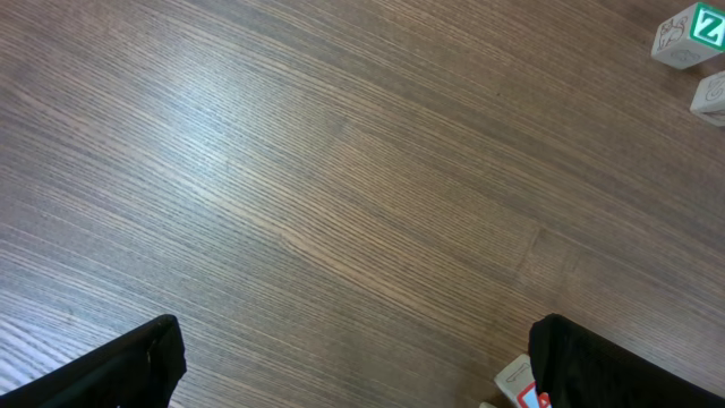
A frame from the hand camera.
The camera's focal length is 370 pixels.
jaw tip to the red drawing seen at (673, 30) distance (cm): 34.2
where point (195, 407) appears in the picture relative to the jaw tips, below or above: below
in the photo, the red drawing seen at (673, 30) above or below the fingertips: above
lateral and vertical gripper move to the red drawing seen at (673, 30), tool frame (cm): right: 23.6, then up: 7.0
